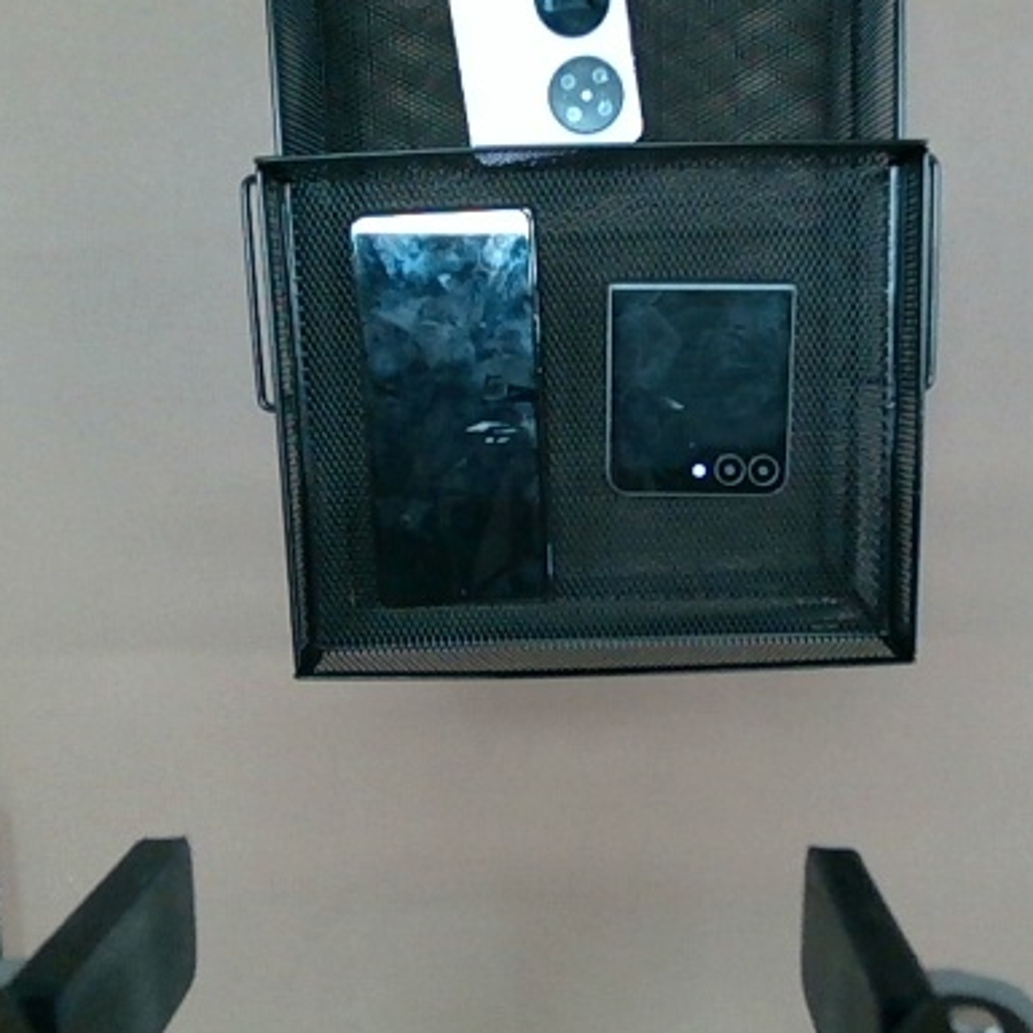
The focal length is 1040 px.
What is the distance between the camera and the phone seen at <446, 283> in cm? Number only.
40.2
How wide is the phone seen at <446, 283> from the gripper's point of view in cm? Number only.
6.7
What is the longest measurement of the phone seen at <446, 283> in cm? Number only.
15.3
